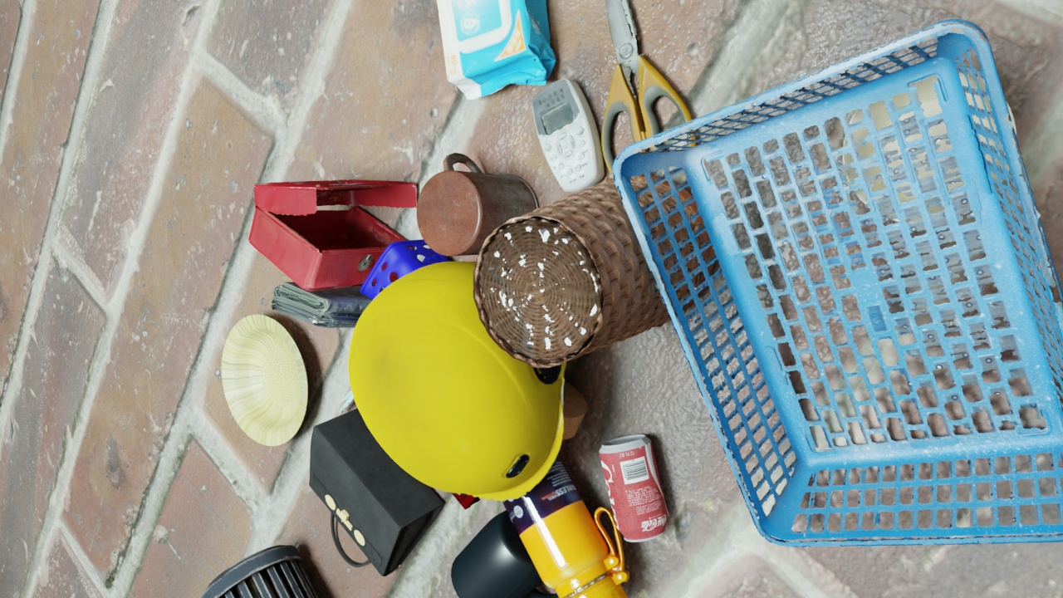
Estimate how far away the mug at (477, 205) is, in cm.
81.4
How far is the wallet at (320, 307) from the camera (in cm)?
92.4
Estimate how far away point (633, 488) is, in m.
0.737
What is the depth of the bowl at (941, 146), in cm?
59.0
